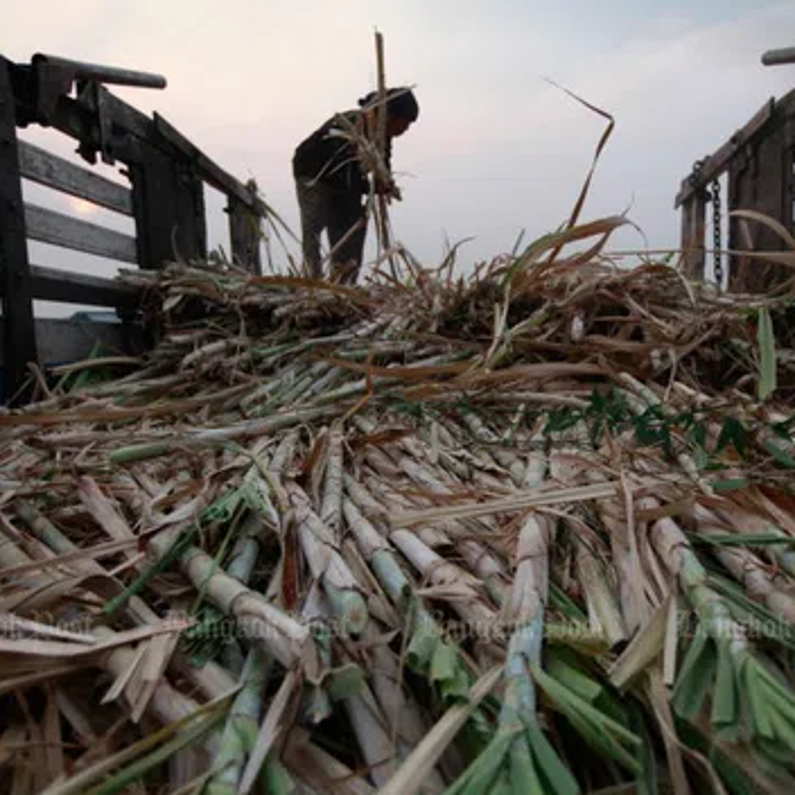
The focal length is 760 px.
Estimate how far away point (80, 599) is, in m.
1.063
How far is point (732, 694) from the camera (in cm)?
87.5
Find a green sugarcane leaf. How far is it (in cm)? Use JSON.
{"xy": [590, 723], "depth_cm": 90.0}
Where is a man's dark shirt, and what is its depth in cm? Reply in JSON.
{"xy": [335, 156], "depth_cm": 429.2}
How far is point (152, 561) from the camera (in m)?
1.125
